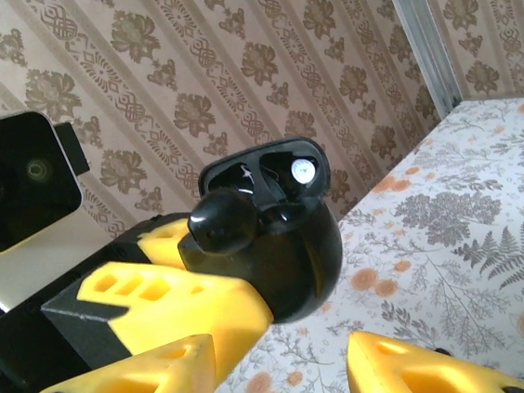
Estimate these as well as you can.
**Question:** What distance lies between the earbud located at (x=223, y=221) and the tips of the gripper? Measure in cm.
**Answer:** The gap is 3.8 cm.

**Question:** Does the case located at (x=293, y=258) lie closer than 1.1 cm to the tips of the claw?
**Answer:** No

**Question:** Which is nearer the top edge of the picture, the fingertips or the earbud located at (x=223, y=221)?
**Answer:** The earbud located at (x=223, y=221) is nearer the top of the picture than the fingertips.

